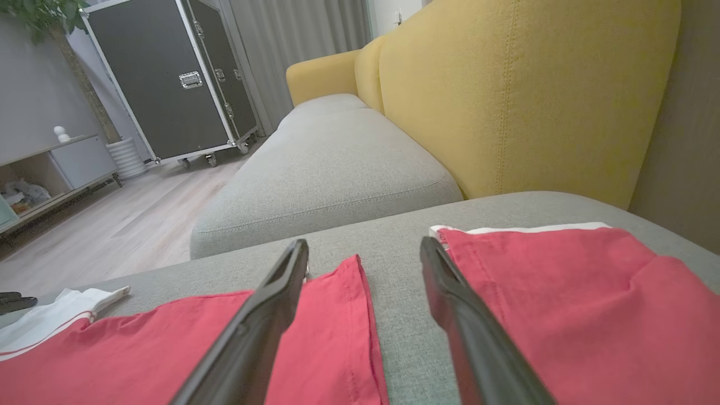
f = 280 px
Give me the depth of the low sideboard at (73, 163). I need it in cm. 203 cm.
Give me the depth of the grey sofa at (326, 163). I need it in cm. 62 cm.
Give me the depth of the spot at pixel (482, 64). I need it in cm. 43 cm.
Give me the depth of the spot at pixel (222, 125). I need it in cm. 228 cm.
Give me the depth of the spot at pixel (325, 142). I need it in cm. 80 cm.
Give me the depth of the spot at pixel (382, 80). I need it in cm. 130 cm.
